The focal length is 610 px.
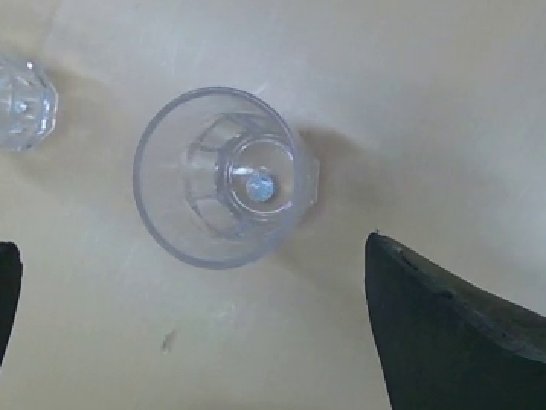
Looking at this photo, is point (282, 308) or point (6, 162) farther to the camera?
point (6, 162)

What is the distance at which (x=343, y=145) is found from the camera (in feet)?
0.873

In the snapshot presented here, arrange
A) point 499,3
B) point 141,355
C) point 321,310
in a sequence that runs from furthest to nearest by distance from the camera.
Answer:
point 141,355 > point 321,310 > point 499,3

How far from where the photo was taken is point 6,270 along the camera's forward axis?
0.135m

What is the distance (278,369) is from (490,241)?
107 mm

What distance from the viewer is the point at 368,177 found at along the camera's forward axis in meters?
0.264

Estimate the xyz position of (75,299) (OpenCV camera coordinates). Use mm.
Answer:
(-103, 49, 310)

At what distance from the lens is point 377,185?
263mm

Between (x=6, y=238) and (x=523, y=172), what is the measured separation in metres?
0.258

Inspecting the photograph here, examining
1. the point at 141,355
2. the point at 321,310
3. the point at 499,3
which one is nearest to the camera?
the point at 499,3

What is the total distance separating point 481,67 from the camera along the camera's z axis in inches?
9.81

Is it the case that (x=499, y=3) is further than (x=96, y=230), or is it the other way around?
(x=96, y=230)

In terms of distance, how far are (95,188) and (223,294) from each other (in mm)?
86

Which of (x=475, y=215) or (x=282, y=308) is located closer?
(x=475, y=215)

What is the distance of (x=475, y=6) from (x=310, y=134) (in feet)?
0.277

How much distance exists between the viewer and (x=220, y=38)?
280 mm

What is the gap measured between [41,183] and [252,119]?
123 mm

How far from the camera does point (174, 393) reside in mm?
295

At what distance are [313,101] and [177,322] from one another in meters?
0.124

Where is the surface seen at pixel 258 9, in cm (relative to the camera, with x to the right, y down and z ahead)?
(-0.7, -9.0, 27.4)

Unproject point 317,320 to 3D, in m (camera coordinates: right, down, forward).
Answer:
(0.019, 0.051, 0.273)

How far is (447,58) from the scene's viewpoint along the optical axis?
0.828ft

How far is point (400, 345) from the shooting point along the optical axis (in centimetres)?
12.6
